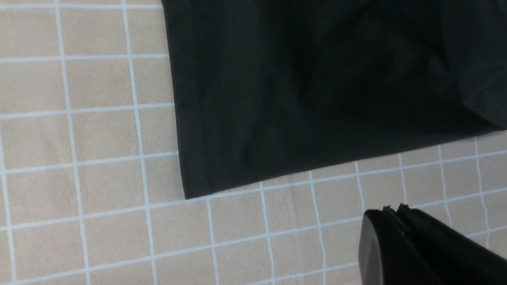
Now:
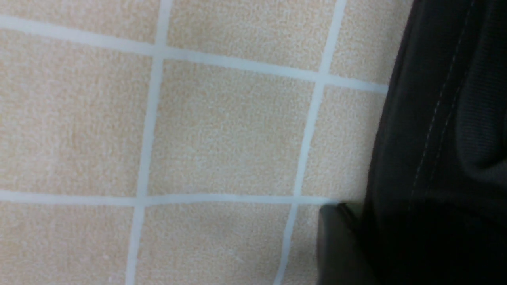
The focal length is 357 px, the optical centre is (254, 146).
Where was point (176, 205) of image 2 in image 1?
[90, 166]
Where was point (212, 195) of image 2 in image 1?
[104, 159]
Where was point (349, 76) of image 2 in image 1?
[145, 103]
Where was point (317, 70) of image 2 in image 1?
[131, 104]
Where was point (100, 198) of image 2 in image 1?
[60, 168]
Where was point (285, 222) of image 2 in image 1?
[139, 165]
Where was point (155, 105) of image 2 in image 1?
[73, 130]
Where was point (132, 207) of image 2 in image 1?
[73, 170]
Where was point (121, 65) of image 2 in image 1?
[58, 119]
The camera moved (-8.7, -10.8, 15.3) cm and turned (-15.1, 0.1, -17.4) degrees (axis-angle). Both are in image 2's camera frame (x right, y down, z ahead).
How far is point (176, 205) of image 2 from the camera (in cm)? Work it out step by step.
In image 1: (90, 166)
Lens distortion: small
With the camera's turn undone = (90, 166) rotated by (15.1, -0.1, 17.4) degrees = (99, 19)
Parallax in y = 19 − 205 = -186 px
Pixels from centre = 19 − 146 = -127 px
Depth = (focal length × move down − pixels from centre × move ahead) ÷ parallax = (357 × (-10.8) − (-127) × 15.3) ÷ (-186) = (-3855.6 − (-1943.1)) ÷ (-186) = -1912.5 ÷ (-186) = 10.3 cm
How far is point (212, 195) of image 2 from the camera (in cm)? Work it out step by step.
In image 1: (104, 159)
Lens distortion: small
With the camera's turn undone = (104, 159) rotated by (15.1, -0.1, 17.4) degrees = (115, 17)
Parallax in y = 17 − 195 = -178 px
Pixels from centre = 17 − 146 = -129 px
Depth = (focal length × move down − pixels from centre × move ahead) ÷ parallax = (357 × (-10.8) − (-129) × 15.3) ÷ (-178) = (-3855.6 − (-1973.7)) ÷ (-178) = -1881.9 ÷ (-178) = 10.6 cm
